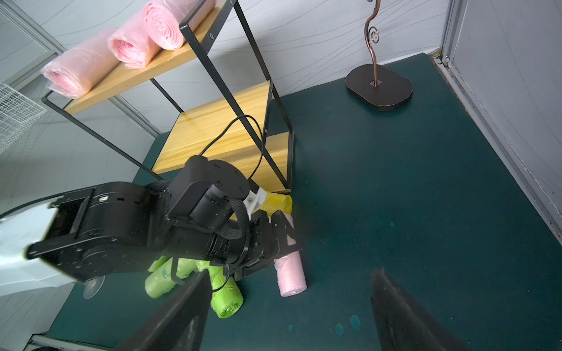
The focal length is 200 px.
To close the horizontal gap between the light green roll near (227, 300) and the gripper by moving only the gripper, should it be shifted right or left?
1) left
2) right
Answer: 1
From the camera's view, is it false that the light green roll near (227, 300) is to the right of the gripper?
1) no
2) yes
Answer: 2
